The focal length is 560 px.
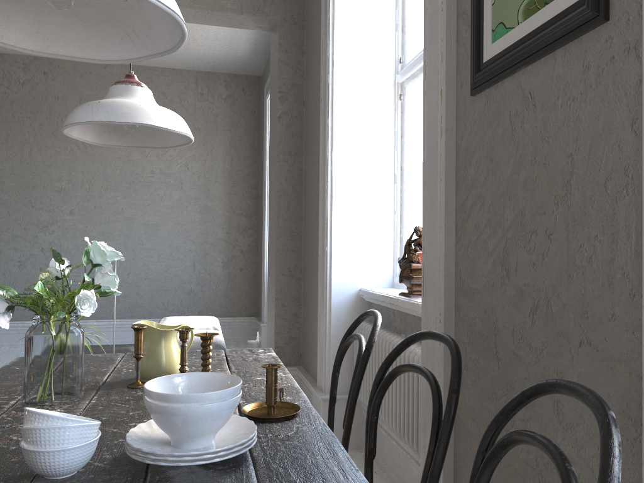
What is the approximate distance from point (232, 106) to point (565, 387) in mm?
6562

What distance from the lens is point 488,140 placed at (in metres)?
1.44

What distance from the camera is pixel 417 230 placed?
2567mm

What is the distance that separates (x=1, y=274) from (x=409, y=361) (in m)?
5.69

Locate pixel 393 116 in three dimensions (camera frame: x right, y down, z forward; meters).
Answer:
(0.27, -0.73, 3.23)

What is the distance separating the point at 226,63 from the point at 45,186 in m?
2.50

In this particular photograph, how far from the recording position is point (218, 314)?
681cm

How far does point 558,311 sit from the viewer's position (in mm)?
1151

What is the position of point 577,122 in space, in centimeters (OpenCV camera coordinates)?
(46, -23, 110)

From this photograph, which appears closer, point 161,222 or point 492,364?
point 492,364

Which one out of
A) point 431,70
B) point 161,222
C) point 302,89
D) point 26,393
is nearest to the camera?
point 26,393

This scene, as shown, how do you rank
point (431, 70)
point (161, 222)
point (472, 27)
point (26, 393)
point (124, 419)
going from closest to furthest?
1. point (124, 419)
2. point (26, 393)
3. point (472, 27)
4. point (431, 70)
5. point (161, 222)

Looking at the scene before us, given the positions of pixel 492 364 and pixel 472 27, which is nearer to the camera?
pixel 492 364

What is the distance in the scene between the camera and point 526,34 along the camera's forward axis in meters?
1.26

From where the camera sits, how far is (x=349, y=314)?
3.14 m

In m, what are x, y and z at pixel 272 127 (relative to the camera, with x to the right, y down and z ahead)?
(-0.56, -0.86, 4.22)

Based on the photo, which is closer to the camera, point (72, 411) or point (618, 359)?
point (618, 359)

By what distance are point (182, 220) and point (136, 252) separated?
2.12 ft

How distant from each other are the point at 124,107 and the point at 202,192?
211 inches

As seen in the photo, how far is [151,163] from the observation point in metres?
6.64

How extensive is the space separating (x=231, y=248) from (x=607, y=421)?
21.0 feet

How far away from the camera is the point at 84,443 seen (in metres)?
0.92

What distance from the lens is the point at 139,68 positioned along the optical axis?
6622 millimetres
